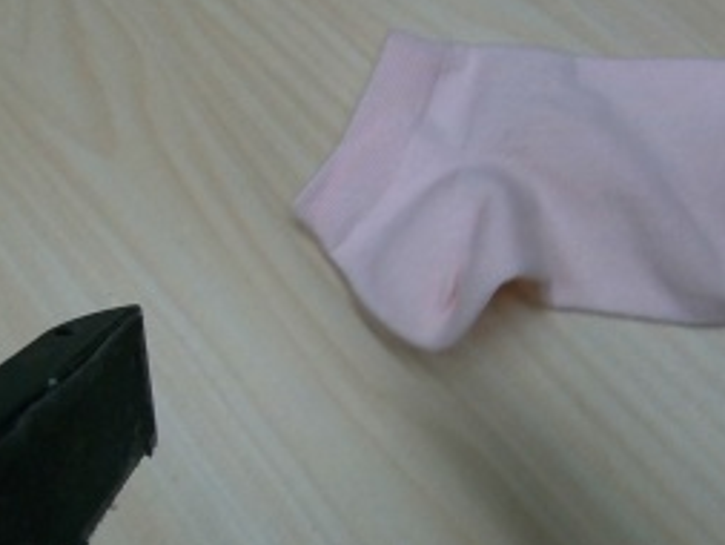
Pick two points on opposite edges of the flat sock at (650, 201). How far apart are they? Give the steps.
Physical size ≈ 7.5 cm
Edge pixels: (644, 319), (659, 61)
Size in the image = √((659 - 644)² + (319 - 61)²) = 258 px
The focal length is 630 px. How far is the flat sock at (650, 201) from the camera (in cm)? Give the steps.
Depth = focal length × physical size / size in the image = 630 × 7.5 / 258 = 18.3 cm
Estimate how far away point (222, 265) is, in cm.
18.7
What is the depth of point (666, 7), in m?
0.185
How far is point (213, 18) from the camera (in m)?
0.208
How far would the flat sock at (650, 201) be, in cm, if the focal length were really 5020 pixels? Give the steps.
Depth = focal length × physical size / size in the image = 5020 × 7.5 / 258 = 145.9 cm
